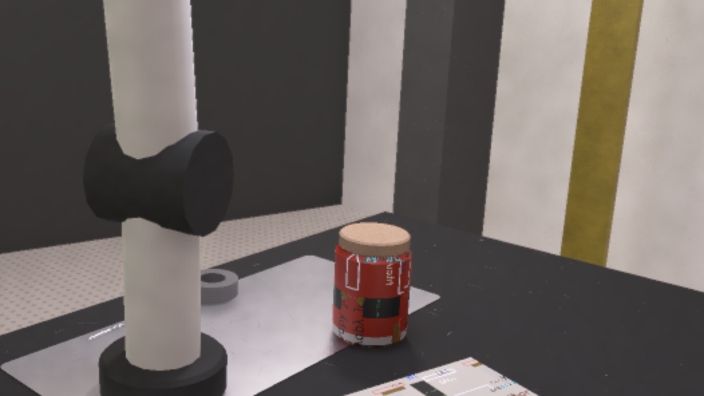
The estimated depth of the jar near (371, 285) from the camera is 75.6 centimetres.
The estimated depth of the spot at (485, 47) from the camera is 189.7 centimetres.
The estimated depth of the spot at (438, 289) from the camera is 95.2 centimetres.
The estimated depth of the spot at (94, 392) from the camera is 65.9 centimetres.
The estimated depth of the spot at (376, 238) from the camera is 76.4 centimetres.
The estimated depth of the spot at (180, 281) from the camera is 62.2 centimetres.
The direct distance between the jar near (371, 285) and the spot at (180, 281) works out to 21.0 centimetres.
